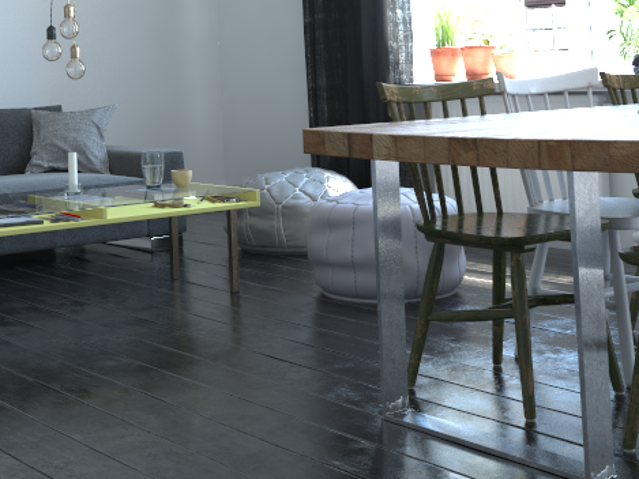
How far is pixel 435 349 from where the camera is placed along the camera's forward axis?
12.7 ft

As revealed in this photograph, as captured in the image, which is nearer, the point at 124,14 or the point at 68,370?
the point at 68,370

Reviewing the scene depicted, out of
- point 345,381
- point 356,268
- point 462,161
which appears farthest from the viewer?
point 356,268

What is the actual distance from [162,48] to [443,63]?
1837 mm

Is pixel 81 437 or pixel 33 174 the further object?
pixel 33 174

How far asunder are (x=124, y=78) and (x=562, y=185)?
3.75 metres

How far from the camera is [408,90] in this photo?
3.40m

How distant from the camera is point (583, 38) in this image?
19.4ft

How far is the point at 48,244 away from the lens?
550 cm

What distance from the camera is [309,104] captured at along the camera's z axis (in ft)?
21.7

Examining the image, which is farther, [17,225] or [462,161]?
[17,225]

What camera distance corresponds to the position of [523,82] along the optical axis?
149 inches

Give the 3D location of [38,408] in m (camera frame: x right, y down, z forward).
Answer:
(-0.74, 0.45, 3.24)

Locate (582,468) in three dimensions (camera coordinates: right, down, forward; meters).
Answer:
(0.54, 0.46, 2.74)

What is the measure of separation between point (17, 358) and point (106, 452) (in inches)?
39.1

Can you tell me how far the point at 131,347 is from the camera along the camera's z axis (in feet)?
12.9

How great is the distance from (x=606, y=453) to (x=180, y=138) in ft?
16.1

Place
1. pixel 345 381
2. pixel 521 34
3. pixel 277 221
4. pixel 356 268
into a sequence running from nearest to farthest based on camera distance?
pixel 345 381 < pixel 356 268 < pixel 277 221 < pixel 521 34

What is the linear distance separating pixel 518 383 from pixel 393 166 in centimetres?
76

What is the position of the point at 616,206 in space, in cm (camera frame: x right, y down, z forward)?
(85, -11, 364)

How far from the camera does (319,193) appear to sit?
566 cm

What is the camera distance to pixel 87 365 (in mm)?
3699

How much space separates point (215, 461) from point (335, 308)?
1734 mm
